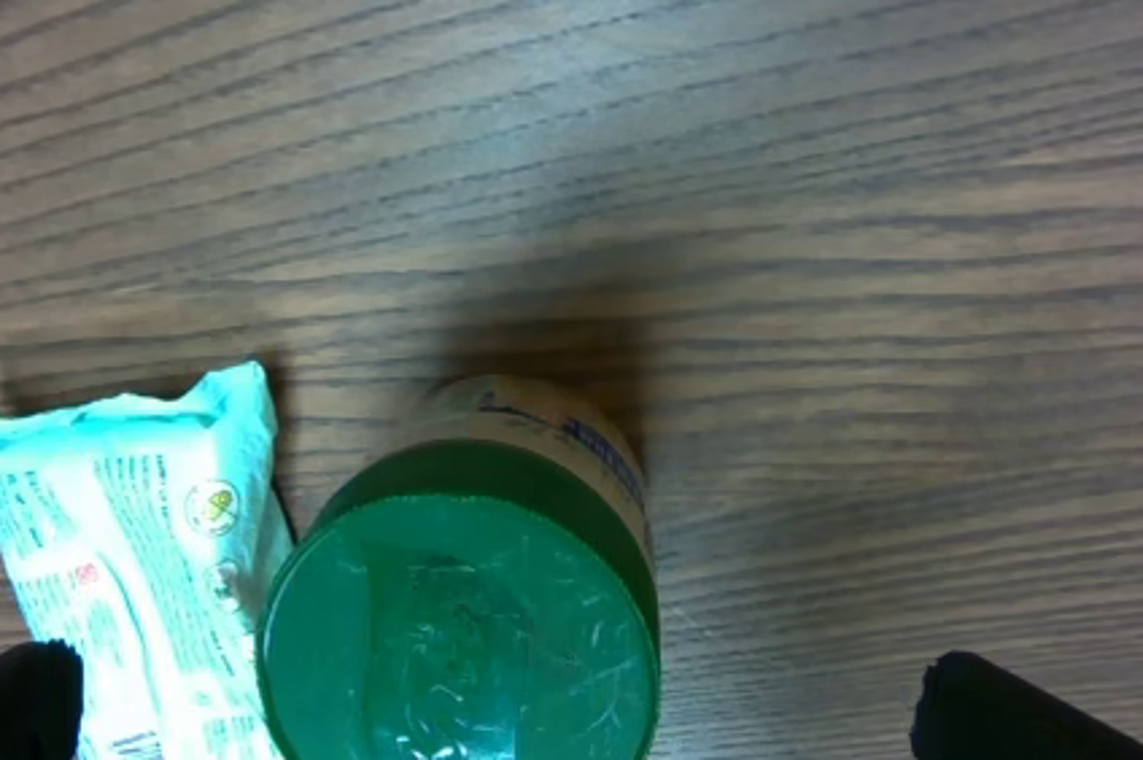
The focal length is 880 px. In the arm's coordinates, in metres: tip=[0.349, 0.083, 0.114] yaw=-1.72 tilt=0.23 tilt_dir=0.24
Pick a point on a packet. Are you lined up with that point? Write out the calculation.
Packet: at (125, 481)
Spot straight below the gripper: (525, 557)
Offset right in the image ≈ -0.096 m
Offset up in the image ≈ -0.012 m (measured parallel to the ground, though from here the point appears above the landing spot)
Image right, in the arm's axes = (cos(yaw), sin(yaw)) = (cos(-1.72), sin(-1.72)) = (-0.149, -0.989)
Image up, in the arm's axes = (-sin(yaw), cos(yaw)) = (0.989, -0.149)
Move = offset right * image right + offset up * image up = -0.096 * (-0.149, -0.989) + (-0.012) * (0.989, -0.149) = (0.002, 0.097) m
Goal = tip + move = (0.349, 0.083) + (0.002, 0.097) = (0.351, 0.180) m
Distance to move = sqrt(0.002^2 + 0.097^2) = 0.097 m
Lined up (within 0.02 m)? 0.097 >= 0.02, so no
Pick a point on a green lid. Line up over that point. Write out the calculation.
Green lid: at (462, 610)
Spot straight below the gripper: (525, 557)
Offset right in the image ≈ -0.010 m
Offset up in the image ≈ -0.009 m
Image right, in the arm's axes = (cos(yaw), sin(yaw)) = (cos(-1.72), sin(-1.72)) = (-0.149, -0.989)
Image up, in the arm's axes = (-sin(yaw), cos(yaw)) = (0.989, -0.149)
Move = offset right * image right + offset up * image up = -0.010 * (-0.149, -0.989) + (-0.009) * (0.989, -0.149) = (-0.007, 0.011) m
Goal = tip + move = (0.349, 0.083) + (-0.007, 0.011) = (0.342, 0.094) m
Distance to move = sqrt((-0.007)^2 + 0.011^2) = 0.013 m
Lined up to begin with (within 0.02 m)? 0.013 < 0.02, so yes
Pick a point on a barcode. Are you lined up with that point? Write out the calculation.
Barcode: at (138, 750)
Spot straight below the gripper: (525, 557)
Offset right in the image ≈ -0.105 m
Offset up in the image ≈ -0.091 m
Image right, in the arm's axes = (cos(yaw), sin(yaw)) = (cos(-1.72), sin(-1.72)) = (-0.149, -0.989)
Image up, in the arm's axes = (-sin(yaw), cos(yaw)) = (0.989, -0.149)
Move = offset right * image right + offset up * image up = -0.105 * (-0.149, -0.989) + (-0.091) * (0.989, -0.149) = (-0.074, 0.117) m
Goal = tip + move = (0.349, 0.083) + (-0.074, 0.117) = (0.275, 0.200) m
Distance to move = sqrt((-0.074)^2 + 0.117^2) = 0.138 m
Lined up (within 0.02 m)? 0.138 >= 0.02, so no
